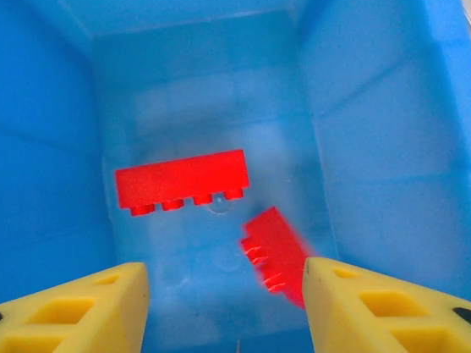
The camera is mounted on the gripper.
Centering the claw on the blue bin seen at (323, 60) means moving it 51 mm right and 42 mm up.
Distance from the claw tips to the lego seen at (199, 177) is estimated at 71 mm.
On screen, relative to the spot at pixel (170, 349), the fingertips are higher.
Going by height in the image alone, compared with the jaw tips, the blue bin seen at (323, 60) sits higher.
